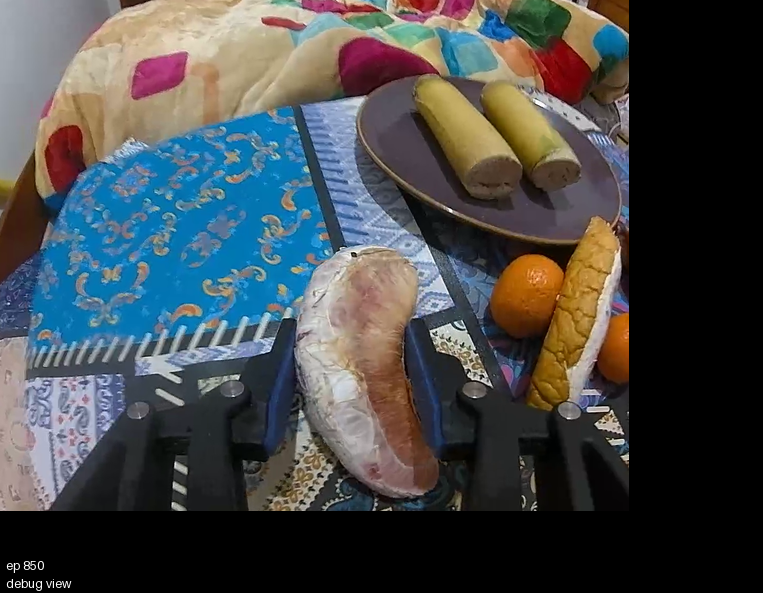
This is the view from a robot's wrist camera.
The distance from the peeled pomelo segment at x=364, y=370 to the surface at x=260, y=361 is 3 cm.
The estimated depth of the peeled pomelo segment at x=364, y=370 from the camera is 10 cm.
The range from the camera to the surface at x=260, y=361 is 9 cm.
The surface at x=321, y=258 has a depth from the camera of 16 cm.
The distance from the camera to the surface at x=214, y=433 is 6 cm.
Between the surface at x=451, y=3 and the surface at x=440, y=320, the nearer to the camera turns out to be the surface at x=440, y=320.
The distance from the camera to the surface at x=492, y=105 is 18 cm.
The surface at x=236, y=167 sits 21 cm from the camera.
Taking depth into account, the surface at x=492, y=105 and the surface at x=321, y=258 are 15 cm apart.
